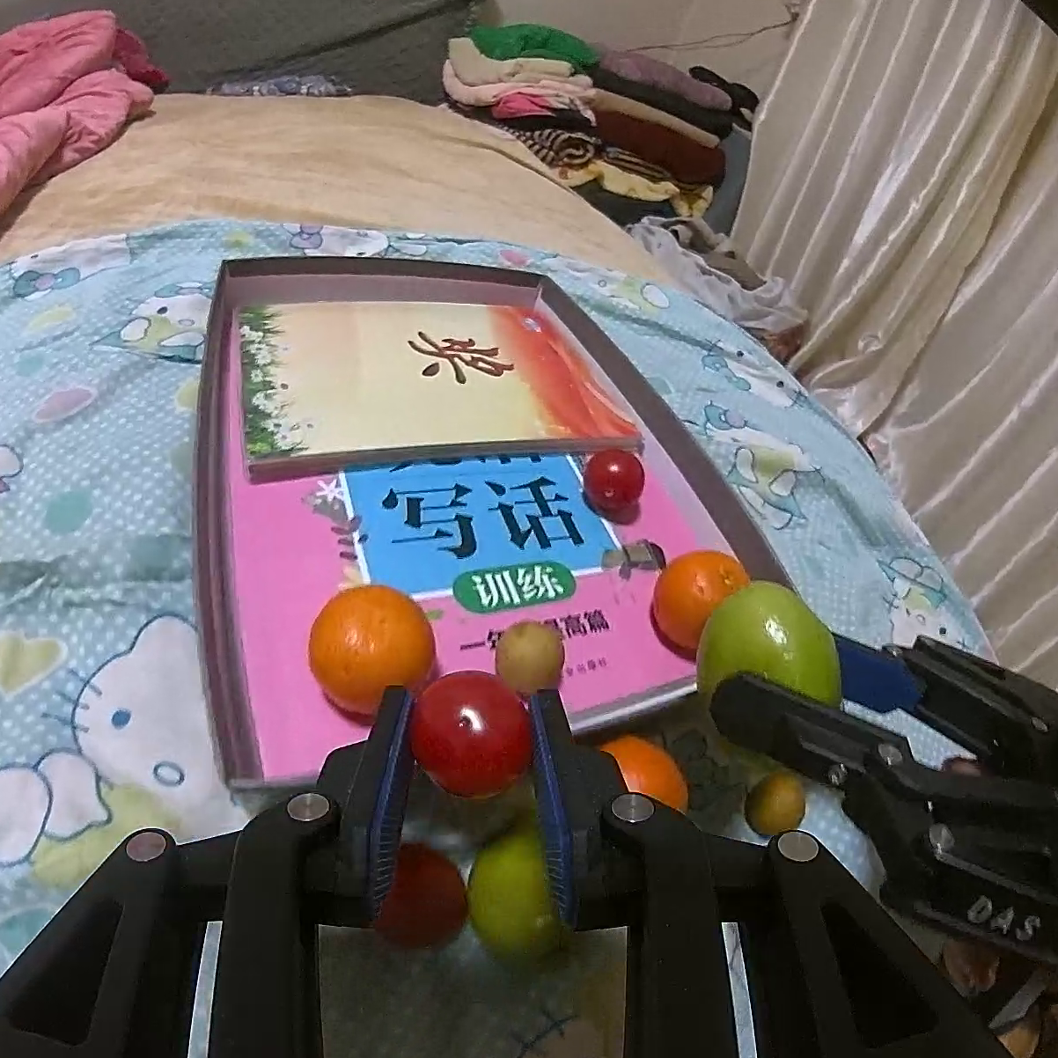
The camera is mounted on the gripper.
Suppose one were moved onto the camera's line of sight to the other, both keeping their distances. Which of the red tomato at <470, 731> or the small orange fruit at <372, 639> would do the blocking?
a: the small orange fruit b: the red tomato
b
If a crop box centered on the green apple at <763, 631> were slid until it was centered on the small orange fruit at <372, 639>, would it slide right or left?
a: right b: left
b
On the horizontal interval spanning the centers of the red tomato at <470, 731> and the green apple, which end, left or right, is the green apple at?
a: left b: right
b
